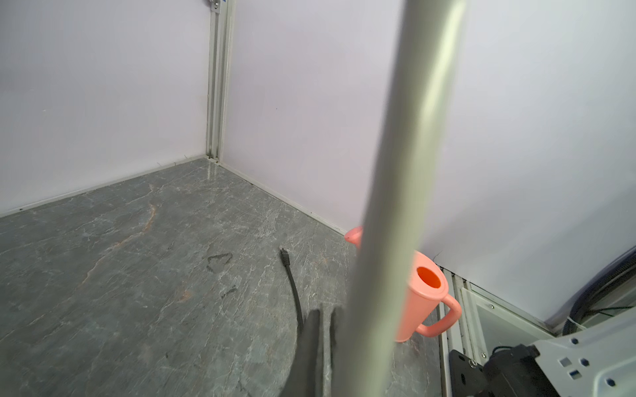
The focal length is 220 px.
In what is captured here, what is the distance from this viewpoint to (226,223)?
47.7cm

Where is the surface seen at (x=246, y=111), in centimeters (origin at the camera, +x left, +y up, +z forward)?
(21.7, 22.4, 64.3)

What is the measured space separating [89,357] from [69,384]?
0.024 m

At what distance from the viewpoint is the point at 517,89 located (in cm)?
41.5

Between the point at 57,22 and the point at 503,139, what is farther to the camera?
the point at 503,139

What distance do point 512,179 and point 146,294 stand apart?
68.7cm

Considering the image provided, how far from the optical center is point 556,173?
0.438 metres

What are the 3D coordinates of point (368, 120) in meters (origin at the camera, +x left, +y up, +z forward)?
(-0.110, 0.165, 0.530)

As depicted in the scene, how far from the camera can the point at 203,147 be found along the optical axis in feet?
2.278

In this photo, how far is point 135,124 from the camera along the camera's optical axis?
499 mm

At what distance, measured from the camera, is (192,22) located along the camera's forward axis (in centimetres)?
52.0

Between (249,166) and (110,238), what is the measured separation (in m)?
0.389

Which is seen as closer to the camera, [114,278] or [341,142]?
[114,278]

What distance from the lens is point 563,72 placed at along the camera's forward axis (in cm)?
38.6

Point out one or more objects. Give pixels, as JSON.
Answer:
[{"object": "black cable", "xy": [291, 278]}]

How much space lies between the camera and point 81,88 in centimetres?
39.7

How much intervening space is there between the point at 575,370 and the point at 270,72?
2.281 feet
